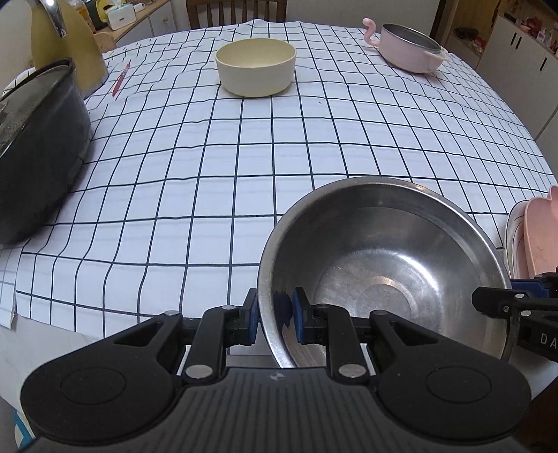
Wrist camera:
straight-line distance the spot at x=347, y=100 to the large steel bowl @ x=383, y=264: 9.5 in
camera range gap the checked tablecloth @ x=243, y=167 over the large steel bowl @ x=383, y=264: 2.4 in
the checked tablecloth @ x=243, y=167 → the red pen @ x=120, y=78 length: 14.3 in
lens-to-spot at x=170, y=81 distance: 13.4 in
camera-to-cream bowl @ x=256, y=71 distance: 10.5 in
the red pen @ x=120, y=78 observed depth: 14.4 in
the chair @ x=237, y=10 compared to the spot at x=382, y=184, nearer: the spot at x=382, y=184
